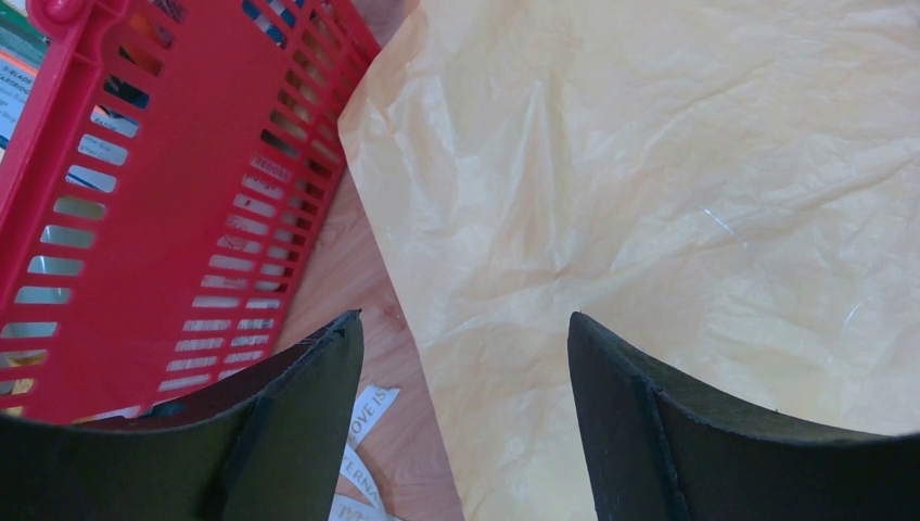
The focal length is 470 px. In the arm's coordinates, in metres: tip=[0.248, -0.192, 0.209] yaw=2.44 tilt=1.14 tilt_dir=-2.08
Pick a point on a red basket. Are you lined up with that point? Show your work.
Red basket: pixel (161, 228)
Spot straight below the gripper: (568, 344)
Offset right in the image ≈ -0.211 m
Offset up in the image ≈ 0.062 m
Image right, in the arm's axes = (cos(yaw), sin(yaw)) = (cos(2.44), sin(2.44)) = (-0.764, 0.645)
Image up, in the arm's axes = (-sin(yaw), cos(yaw)) = (-0.645, -0.764)
Move = offset right × image right + offset up × image up = -0.211 × (-0.764, 0.645) + 0.062 × (-0.645, -0.764) = (0.121, -0.183) m
Target = tip + move = (0.248, -0.192) + (0.121, -0.183) = (0.369, -0.375) m
Distance to move = √(0.121² + (-0.183)²) = 0.219 m
Lined up (within 0.02 m)? 0.219 ≥ 0.02, so no
